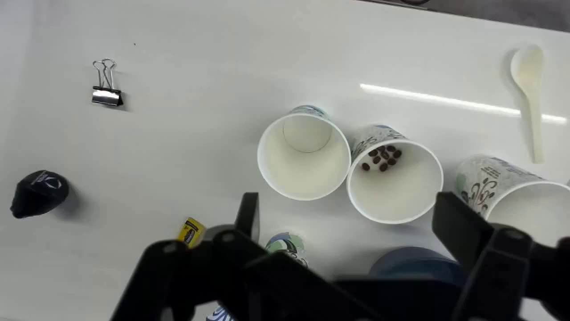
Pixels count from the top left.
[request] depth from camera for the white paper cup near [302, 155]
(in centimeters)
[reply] Roughly 42.2 centimeters from the viewpoint.
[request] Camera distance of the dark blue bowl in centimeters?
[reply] It's about 46.5 centimeters away.
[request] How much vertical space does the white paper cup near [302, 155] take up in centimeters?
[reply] It stands 10.3 centimeters high.
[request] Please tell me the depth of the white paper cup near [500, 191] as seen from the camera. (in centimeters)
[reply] Its depth is about 31.4 centimeters.
